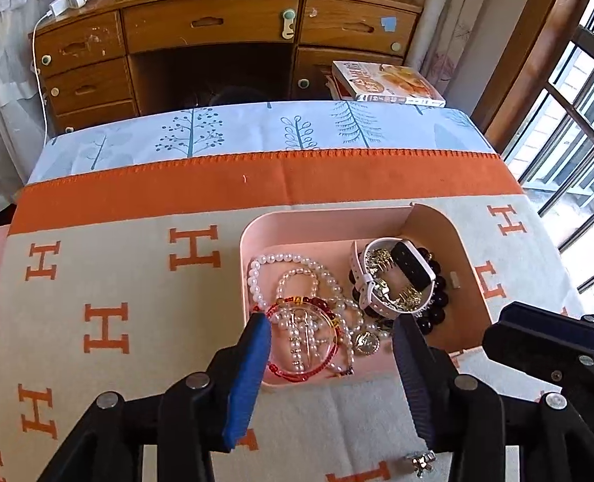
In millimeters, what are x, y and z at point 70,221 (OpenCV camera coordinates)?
(-245, -21, 274)

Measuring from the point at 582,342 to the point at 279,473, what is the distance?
203 mm

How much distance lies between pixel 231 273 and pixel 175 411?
19.8 cm

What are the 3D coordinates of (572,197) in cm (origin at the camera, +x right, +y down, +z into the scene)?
(160.5, -26.6, 130.7)

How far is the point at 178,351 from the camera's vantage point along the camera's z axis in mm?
221

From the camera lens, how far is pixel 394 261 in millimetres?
255

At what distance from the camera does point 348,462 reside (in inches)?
7.22

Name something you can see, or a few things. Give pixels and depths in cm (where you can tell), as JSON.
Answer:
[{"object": "red bead bracelet", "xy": [300, 356]}, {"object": "white watch", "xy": [411, 264], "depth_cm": 24.0}, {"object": "book", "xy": [388, 83], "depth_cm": 66.3}, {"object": "wooden desk", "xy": [226, 29], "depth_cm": 70.7}, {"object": "pink tray", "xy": [437, 223], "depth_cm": 25.6}]

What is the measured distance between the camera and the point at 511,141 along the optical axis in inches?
29.19

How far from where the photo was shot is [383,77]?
0.675 metres

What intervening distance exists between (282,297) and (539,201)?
158.1cm

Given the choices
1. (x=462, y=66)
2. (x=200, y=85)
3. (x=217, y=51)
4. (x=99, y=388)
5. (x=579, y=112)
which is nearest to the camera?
(x=99, y=388)

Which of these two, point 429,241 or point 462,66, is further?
point 462,66

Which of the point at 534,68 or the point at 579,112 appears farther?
the point at 534,68

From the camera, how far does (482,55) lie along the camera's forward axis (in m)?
0.660

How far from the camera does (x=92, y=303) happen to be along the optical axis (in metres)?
0.232

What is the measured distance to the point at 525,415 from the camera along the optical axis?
2.26 inches

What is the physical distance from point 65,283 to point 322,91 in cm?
89.3
